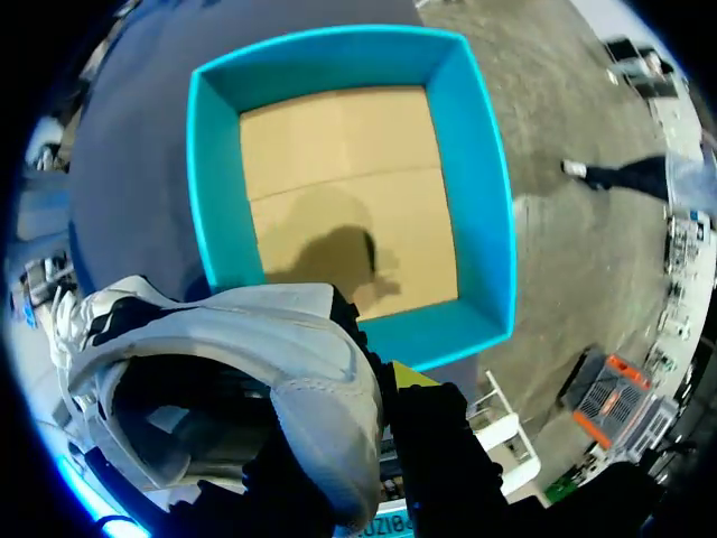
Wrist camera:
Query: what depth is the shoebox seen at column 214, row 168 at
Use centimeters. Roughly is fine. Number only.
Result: 19
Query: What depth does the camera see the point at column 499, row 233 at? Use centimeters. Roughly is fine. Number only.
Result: 23
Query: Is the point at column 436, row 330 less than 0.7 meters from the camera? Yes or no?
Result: yes
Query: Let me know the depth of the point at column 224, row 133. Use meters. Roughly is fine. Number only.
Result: 0.21
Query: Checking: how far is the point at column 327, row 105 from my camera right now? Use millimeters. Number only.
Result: 269
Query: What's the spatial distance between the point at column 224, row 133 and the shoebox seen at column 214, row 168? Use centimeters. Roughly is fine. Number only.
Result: 7
